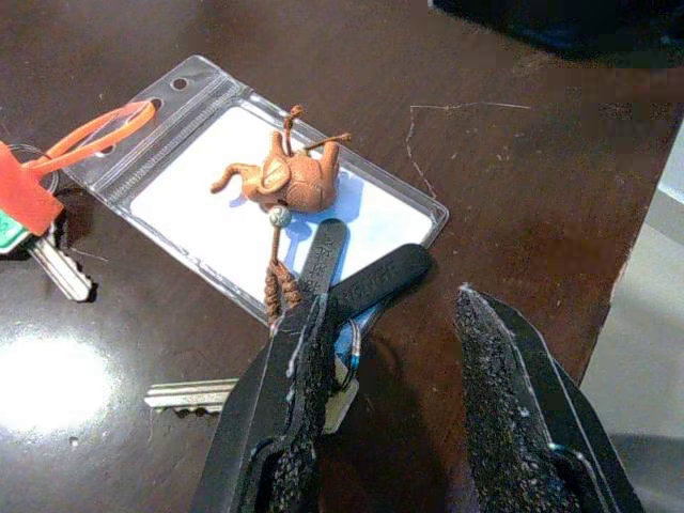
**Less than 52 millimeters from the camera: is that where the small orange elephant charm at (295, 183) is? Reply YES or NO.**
NO.

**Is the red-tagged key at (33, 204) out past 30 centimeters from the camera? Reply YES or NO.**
NO.

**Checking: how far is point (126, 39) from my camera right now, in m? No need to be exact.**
0.16 meters.

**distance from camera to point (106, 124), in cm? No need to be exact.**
14 centimeters.

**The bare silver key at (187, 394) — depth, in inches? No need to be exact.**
4 inches.

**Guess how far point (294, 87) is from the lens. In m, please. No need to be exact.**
0.15 meters.

